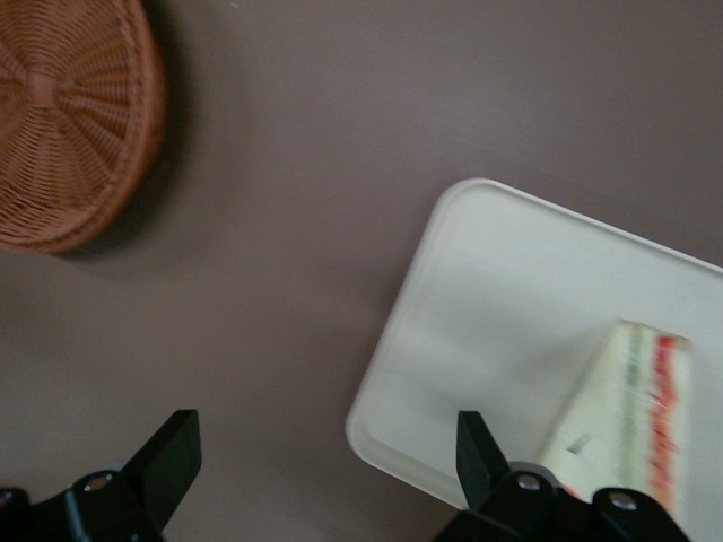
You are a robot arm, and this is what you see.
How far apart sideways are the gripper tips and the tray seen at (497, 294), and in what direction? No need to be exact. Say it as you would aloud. twelve centimetres right
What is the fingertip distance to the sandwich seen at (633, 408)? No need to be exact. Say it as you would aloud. twenty-eight centimetres
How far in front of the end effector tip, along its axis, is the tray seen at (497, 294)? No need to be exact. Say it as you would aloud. nineteen centimetres
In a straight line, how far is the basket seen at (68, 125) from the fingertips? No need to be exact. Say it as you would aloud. forty-one centimetres
